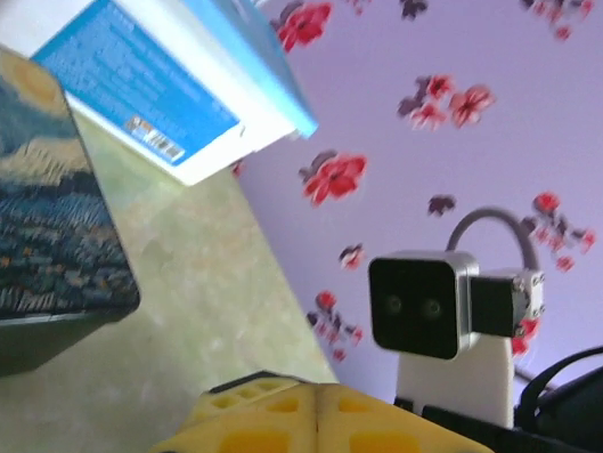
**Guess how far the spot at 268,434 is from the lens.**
7.0 cm

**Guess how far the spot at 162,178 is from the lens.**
53.7 cm

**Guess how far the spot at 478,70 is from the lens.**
70.0 cm

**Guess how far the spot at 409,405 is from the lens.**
19.4 cm

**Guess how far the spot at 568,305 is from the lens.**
64.0 cm

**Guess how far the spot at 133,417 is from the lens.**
31.7 cm

